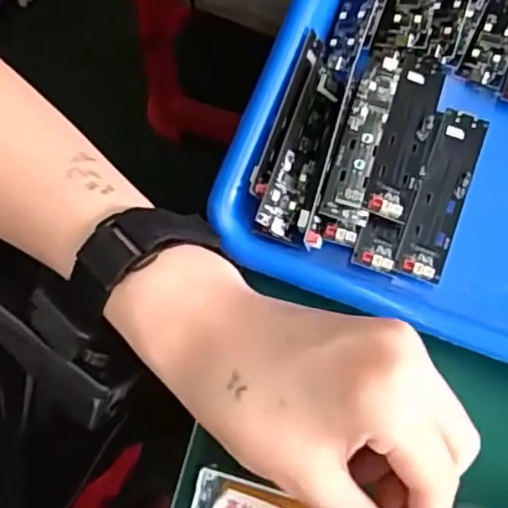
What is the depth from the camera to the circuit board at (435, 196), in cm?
31.5
